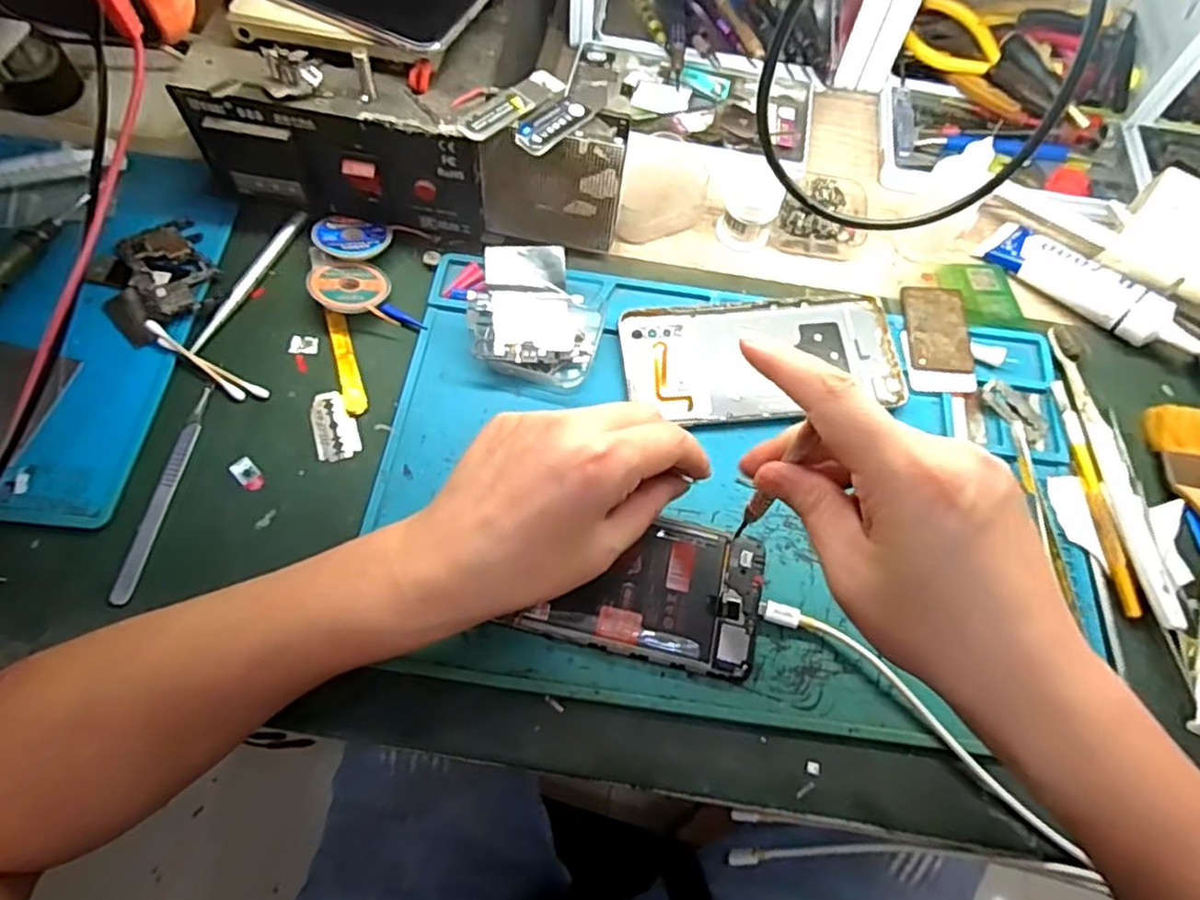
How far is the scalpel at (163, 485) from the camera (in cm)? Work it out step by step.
Edge pixels: (210, 387), (116, 607)
True size across the line of sight ≈ 12.4 cm
Size in the image = sqrt((210 - 116)^2 + (607 - 387)^2) = 239 px
Focal length ≈ 690 px
Depth = focal length * true size / size in the image = 690 * 12.4 / 239 = 35.8 cm
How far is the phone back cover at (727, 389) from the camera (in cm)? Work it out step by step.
Edge pixels: (622, 369), (897, 353)
True size across the line of sight ≈ 16.1 cm
Size in the image = sqrt((897 - 622)^2 + (369 - 353)^2) = 275 px
Depth = focal length * true size / size in the image = 690 * 16.1 / 275 = 40.4 cm
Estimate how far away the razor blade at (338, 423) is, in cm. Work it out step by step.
Edge pixels: (328, 392), (341, 461)
True size across the line of sight ≈ 3.9 cm
Size in the image = sqrt((341 - 328)^2 + (461 - 392)^2) = 70 px
Depth = focal length * true size / size in the image = 690 * 3.9 / 70 = 38.4 cm
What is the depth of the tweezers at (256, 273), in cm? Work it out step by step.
Edge pixels: (305, 212), (191, 351)
True size across the line of sight ≈ 10.6 cm
Size in the image = sqrt((305 - 191)^2 + (351 - 212)^2) = 180 px
Depth = focal length * true size / size in the image = 690 * 10.6 / 180 = 40.6 cm
